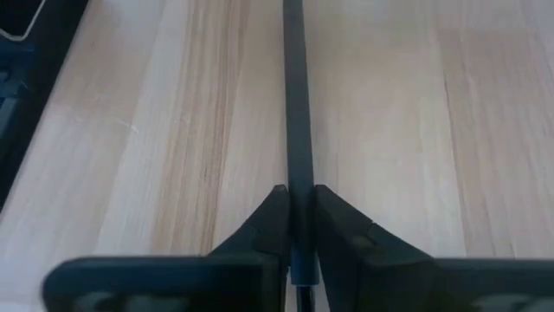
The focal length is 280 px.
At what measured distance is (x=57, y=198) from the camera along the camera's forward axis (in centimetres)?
11.9

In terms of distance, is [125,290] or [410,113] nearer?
[125,290]

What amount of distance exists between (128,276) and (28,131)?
13.5 centimetres

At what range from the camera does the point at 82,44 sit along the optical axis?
0.468ft

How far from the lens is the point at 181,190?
11.8cm

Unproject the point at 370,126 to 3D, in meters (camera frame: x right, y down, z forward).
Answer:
(0.041, -0.013, 0.122)

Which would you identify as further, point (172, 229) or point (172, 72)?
point (172, 72)

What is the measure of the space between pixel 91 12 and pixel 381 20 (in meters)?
0.15

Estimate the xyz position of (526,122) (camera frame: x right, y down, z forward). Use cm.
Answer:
(10.7, -1.4, 11.8)

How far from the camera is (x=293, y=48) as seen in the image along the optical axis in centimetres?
12.5

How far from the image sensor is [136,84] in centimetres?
13.4

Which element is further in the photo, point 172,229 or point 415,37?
point 415,37

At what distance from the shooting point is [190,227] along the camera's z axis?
0.370 feet

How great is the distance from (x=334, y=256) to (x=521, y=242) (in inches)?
3.14

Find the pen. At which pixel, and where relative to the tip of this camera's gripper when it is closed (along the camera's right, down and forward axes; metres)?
(297, 130), offset (-0.002, -0.029, 0.005)

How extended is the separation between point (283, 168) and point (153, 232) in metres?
0.06

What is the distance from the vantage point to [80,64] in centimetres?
13.9

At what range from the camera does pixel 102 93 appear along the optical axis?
133 mm
